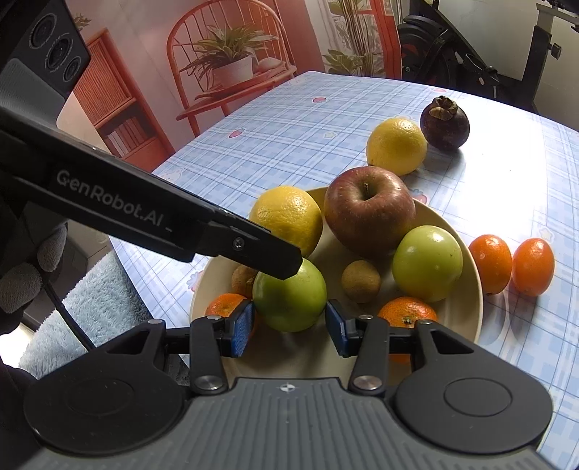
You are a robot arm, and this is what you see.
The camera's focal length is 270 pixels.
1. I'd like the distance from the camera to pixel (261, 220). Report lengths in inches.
7.2 in.
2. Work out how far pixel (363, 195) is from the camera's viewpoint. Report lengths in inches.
6.7 in.
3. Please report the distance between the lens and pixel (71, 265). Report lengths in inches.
42.6 in.
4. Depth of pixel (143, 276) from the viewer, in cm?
26.7 cm.
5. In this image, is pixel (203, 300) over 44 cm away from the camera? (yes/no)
No.
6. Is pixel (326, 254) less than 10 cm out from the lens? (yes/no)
No.
